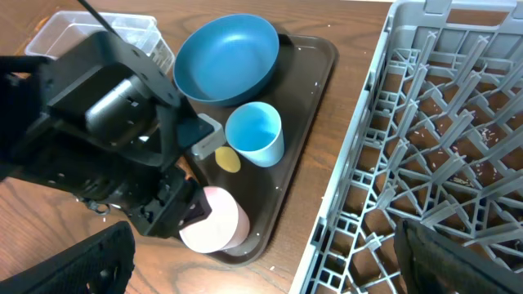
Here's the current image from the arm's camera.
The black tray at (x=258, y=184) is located 31.0 centimeters from the end effector's fingertips.
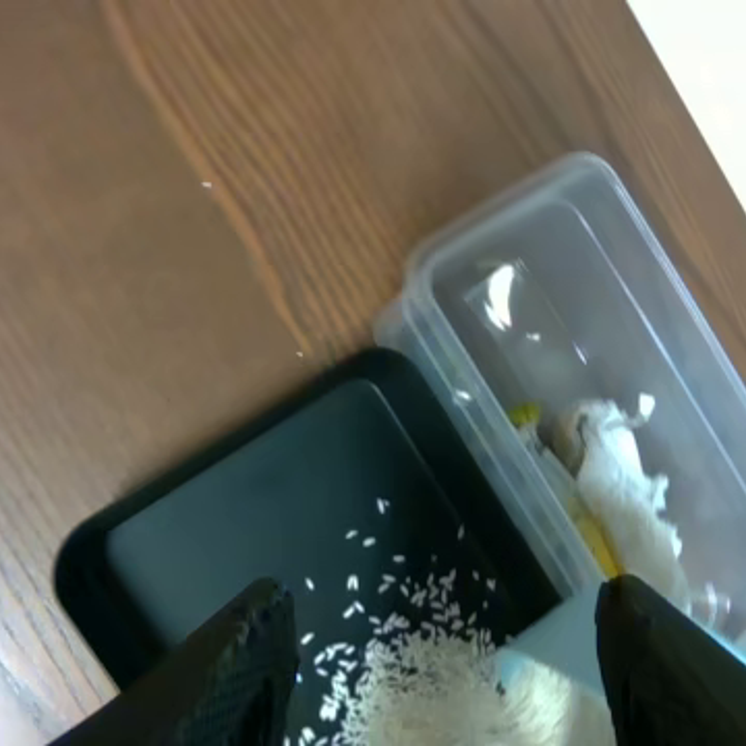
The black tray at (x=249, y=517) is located 26.5 centimeters from the end effector's fingertips.
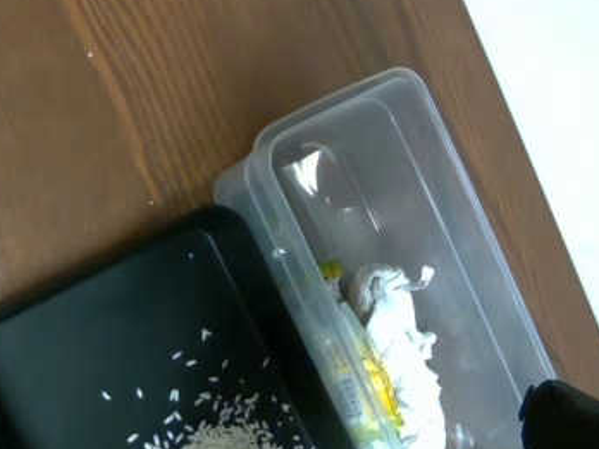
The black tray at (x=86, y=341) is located 26.5 centimeters from the end effector's fingertips.
